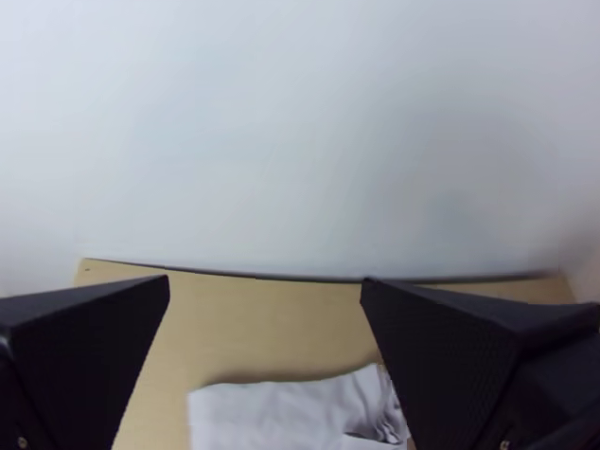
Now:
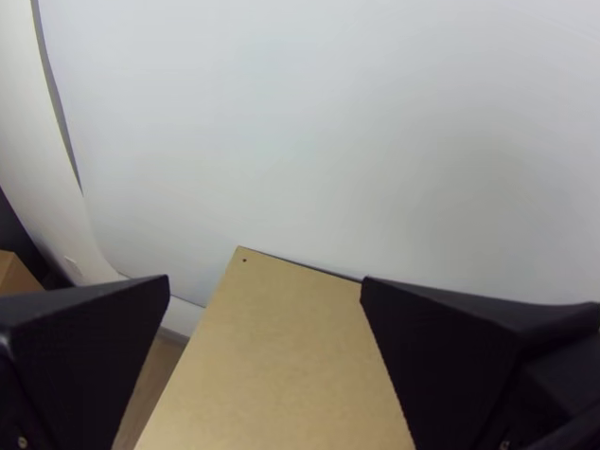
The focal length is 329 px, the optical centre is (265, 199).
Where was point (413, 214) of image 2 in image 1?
[201, 194]
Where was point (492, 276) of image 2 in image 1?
[329, 239]
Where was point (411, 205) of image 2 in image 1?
[194, 185]
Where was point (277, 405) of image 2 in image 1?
hidden
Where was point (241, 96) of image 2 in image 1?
[27, 124]
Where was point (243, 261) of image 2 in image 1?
[87, 270]
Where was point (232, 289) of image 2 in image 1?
hidden
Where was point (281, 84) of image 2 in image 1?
[47, 107]
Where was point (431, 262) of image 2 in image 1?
[250, 238]
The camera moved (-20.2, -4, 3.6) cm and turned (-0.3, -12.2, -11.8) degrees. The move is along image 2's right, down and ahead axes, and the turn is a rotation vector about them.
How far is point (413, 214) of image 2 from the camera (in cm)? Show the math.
Match in image 1: (201, 194)
Lens distortion: too large to triangulate
Depth: about 44.4 cm
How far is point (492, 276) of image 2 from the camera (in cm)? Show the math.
Match in image 1: (329, 239)
Lens distortion: too large to triangulate
Depth: about 47.0 cm
